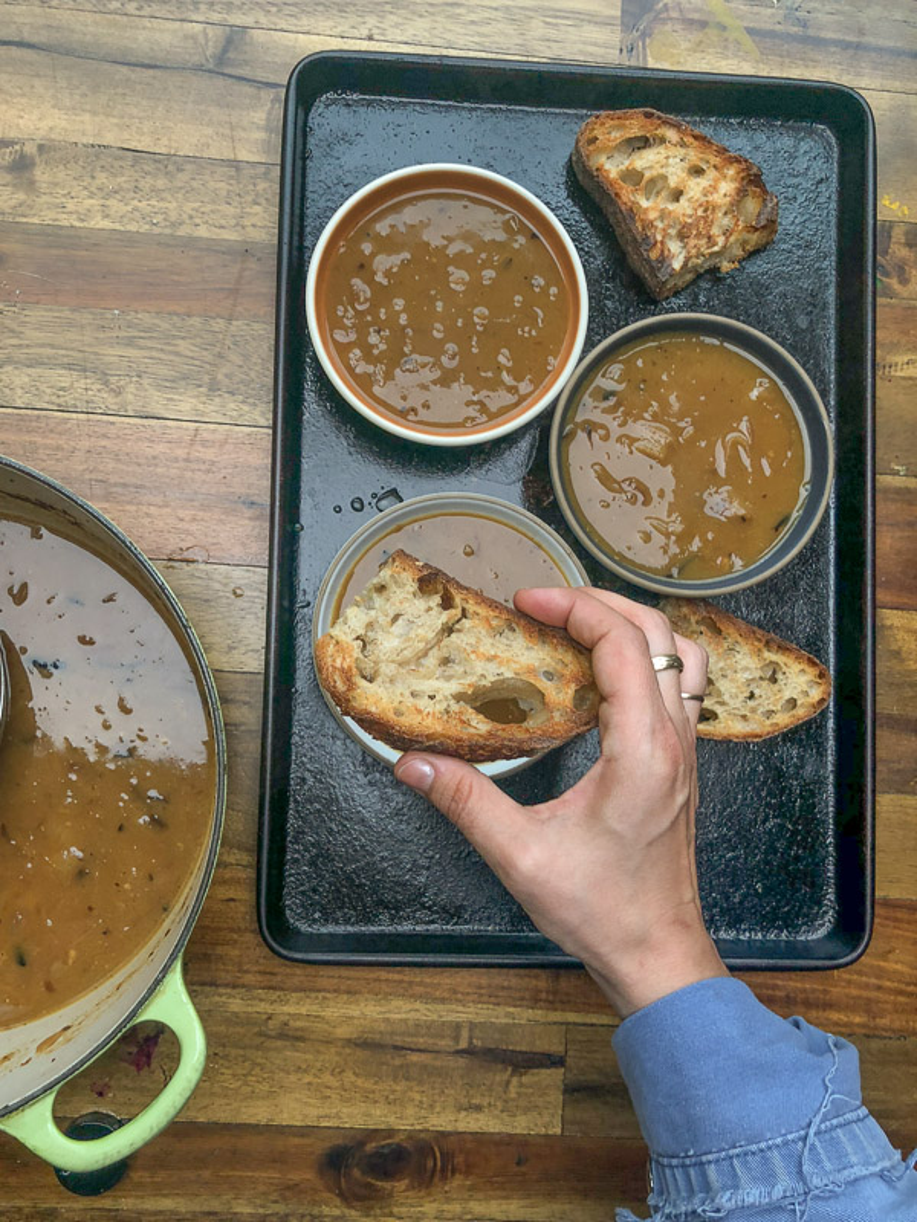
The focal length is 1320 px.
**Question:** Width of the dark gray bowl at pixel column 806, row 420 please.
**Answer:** Looks like 5.4 in.

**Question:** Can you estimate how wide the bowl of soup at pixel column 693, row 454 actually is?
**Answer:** Just about 5.5 in.

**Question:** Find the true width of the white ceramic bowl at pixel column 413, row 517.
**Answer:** Somewhere near 5.5 in.

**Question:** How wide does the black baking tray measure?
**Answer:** The black baking tray: about 11.8 in.

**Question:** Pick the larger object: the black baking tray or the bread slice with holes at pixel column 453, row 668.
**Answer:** The bigger one is the black baking tray.

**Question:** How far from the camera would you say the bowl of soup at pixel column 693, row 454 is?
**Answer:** I'd estimate 25.1 in.

